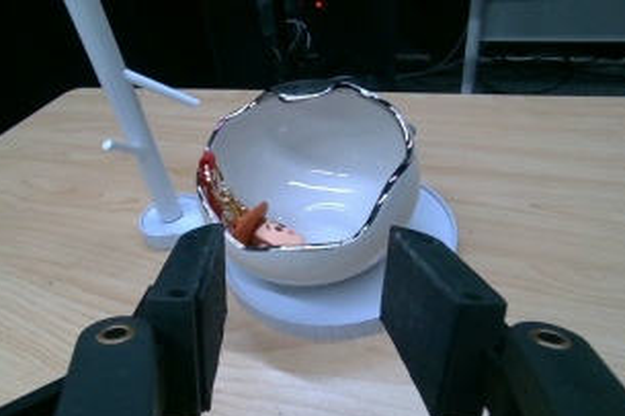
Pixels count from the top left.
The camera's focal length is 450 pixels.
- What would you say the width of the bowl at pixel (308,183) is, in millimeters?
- Around 129 millimeters
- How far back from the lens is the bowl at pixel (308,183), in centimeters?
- Around 32.5 centimeters
